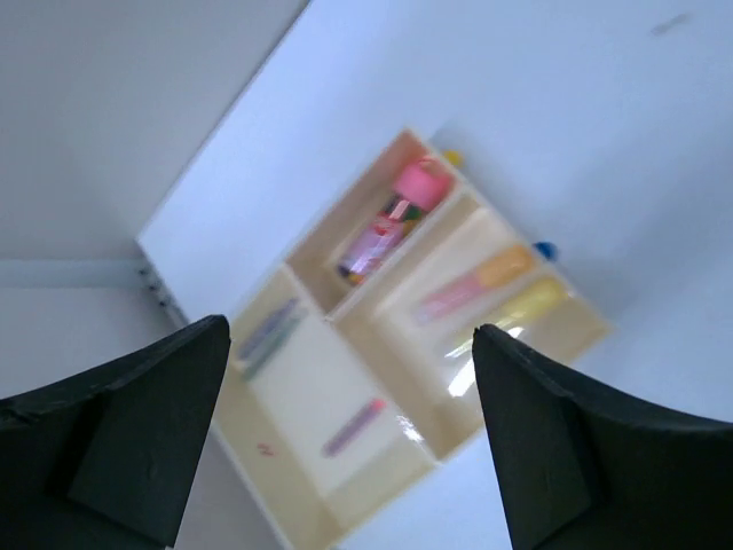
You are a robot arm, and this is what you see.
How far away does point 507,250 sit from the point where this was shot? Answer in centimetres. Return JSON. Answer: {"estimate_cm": 39.2}
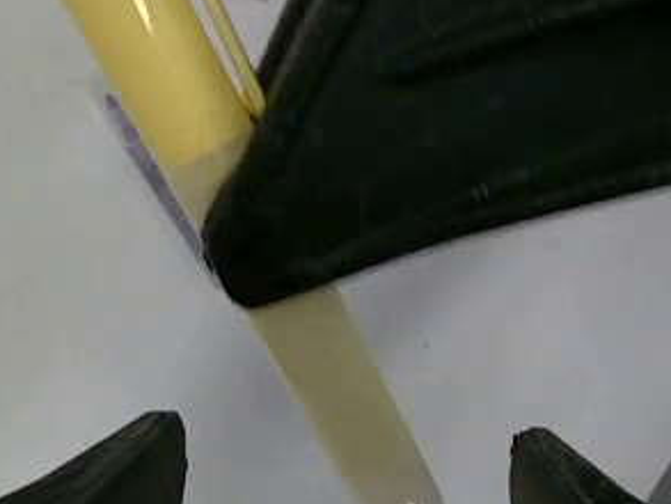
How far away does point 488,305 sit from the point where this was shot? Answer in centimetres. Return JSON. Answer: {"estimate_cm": 44.7}
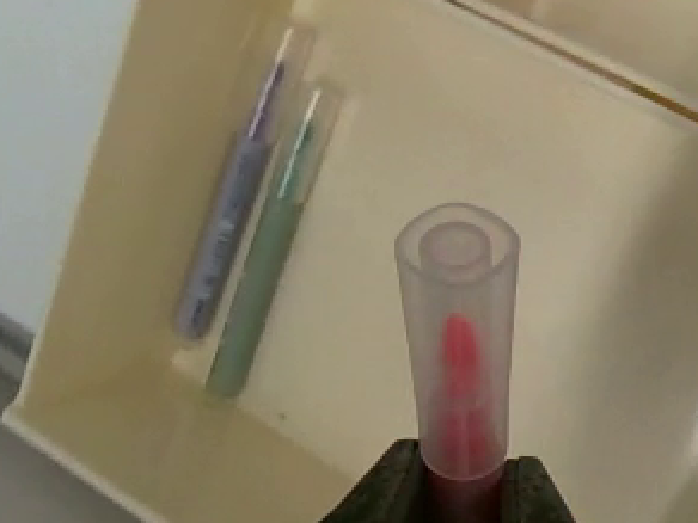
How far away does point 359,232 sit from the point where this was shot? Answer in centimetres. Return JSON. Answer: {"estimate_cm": 31.7}
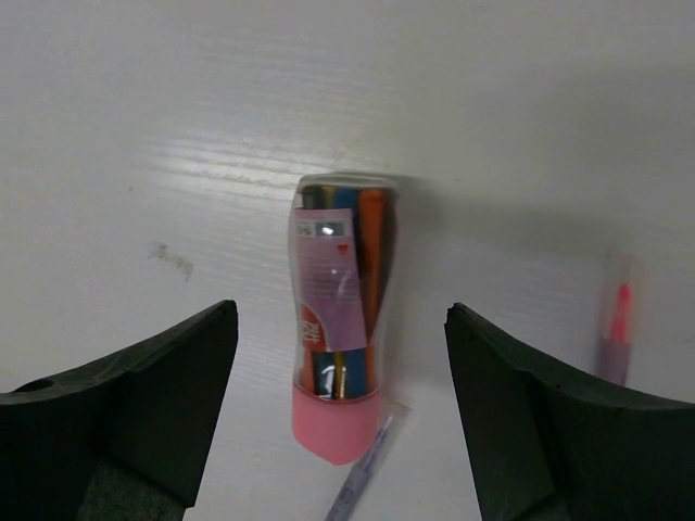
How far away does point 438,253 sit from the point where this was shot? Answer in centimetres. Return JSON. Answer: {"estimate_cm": 20.2}
